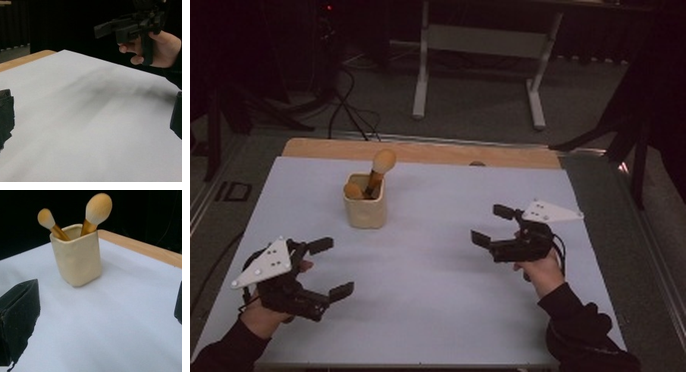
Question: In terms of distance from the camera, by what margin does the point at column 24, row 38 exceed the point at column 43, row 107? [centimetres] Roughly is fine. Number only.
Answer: 218

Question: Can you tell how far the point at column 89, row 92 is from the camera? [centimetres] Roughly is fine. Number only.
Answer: 43

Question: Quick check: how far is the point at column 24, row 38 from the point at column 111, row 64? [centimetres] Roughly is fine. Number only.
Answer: 232

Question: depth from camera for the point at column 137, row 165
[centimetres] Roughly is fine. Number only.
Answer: 26

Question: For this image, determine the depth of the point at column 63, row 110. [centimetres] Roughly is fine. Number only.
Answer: 35

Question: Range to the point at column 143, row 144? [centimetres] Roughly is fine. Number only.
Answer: 30

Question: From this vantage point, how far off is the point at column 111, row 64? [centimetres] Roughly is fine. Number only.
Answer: 64

